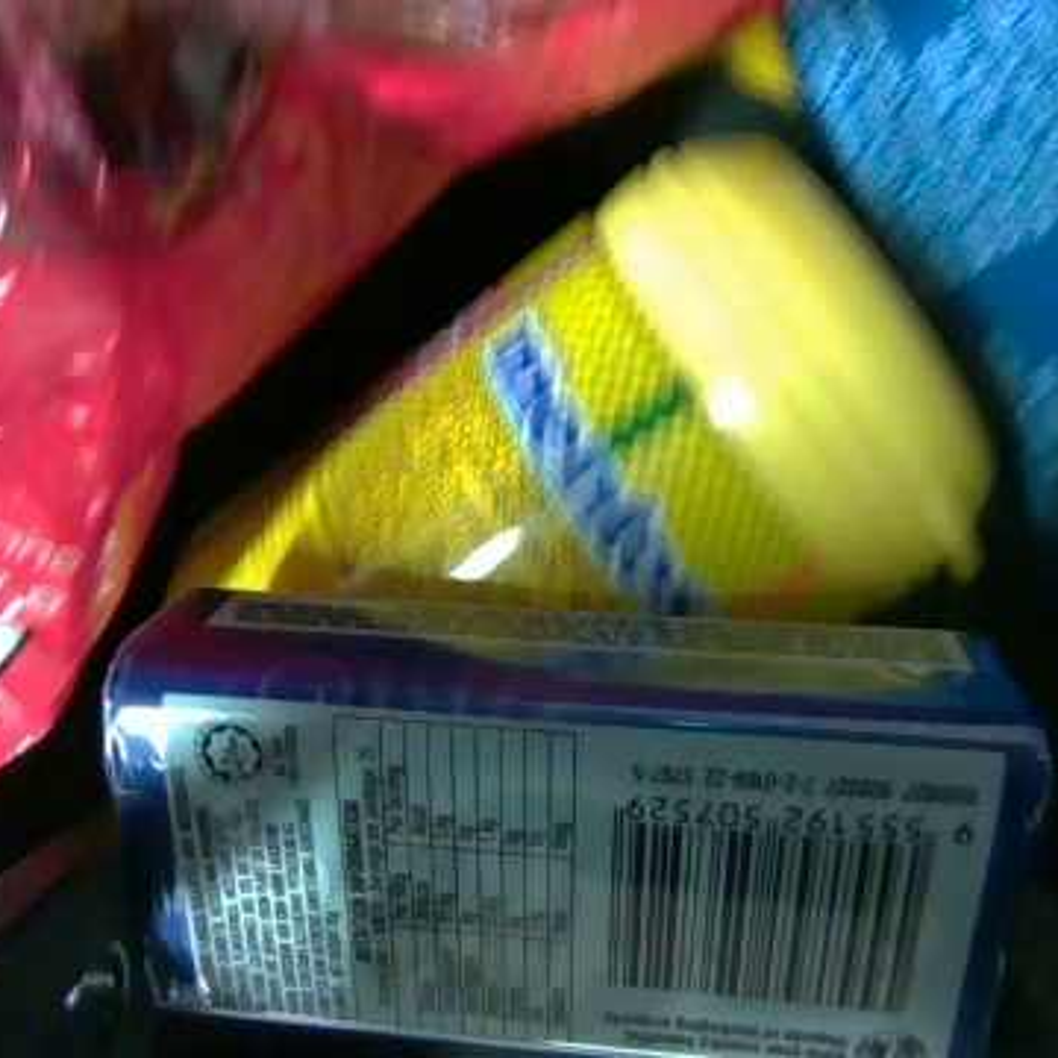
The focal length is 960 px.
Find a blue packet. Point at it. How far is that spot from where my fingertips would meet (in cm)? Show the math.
Where the fingertips would meet: pixel (532, 874), depth ≈ 9.5 cm
Blue packet: pixel (521, 827), depth ≈ 7.6 cm
Ahead = object depth − fingertip depth = 7.6 − 9.5 = -1.9 cm
Right of the fingertips ≈ -0.1 cm
Down from the fingertips ≈ -1.1 cm
Straight-line distance = √(ahead² + right² + down²) = √((-1.9)² + (-0.1)² + (-1.1)²) = 2.2 cm
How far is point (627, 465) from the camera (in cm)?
8.8
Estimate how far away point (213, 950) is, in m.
0.084
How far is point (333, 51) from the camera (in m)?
0.070
